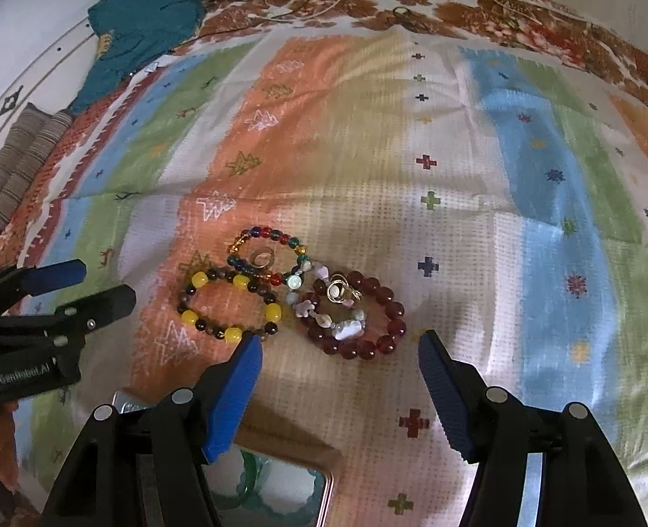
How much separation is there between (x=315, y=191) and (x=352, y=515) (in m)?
0.253

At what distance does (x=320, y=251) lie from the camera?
237 mm

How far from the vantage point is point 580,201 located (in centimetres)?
21.3

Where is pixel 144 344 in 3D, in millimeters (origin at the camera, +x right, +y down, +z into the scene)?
(-154, 68, 212)

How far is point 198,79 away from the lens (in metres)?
0.413

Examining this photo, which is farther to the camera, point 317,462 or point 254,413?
point 254,413

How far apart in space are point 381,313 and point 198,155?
0.274m

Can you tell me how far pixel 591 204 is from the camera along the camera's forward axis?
212 mm

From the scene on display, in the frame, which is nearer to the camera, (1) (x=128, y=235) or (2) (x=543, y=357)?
(2) (x=543, y=357)

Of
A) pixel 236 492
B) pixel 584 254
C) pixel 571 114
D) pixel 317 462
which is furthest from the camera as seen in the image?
pixel 571 114

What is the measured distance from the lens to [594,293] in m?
0.177

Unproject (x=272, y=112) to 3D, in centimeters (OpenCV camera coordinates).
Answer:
(-6.5, -18.4, 32.6)

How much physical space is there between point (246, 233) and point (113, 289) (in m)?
0.135

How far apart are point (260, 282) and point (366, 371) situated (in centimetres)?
10.6

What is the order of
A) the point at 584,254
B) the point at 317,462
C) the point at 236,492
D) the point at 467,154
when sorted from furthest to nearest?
the point at 467,154
the point at 584,254
the point at 236,492
the point at 317,462

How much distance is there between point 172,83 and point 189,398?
1.900ft

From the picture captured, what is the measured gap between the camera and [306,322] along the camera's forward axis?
21.1 cm

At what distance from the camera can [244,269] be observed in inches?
9.42

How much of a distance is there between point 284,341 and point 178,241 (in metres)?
0.144

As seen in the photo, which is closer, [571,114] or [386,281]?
[386,281]

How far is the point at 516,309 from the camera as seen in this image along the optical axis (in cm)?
18.8

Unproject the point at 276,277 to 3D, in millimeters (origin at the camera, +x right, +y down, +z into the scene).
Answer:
(-38, 11, 233)

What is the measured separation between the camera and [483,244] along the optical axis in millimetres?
206
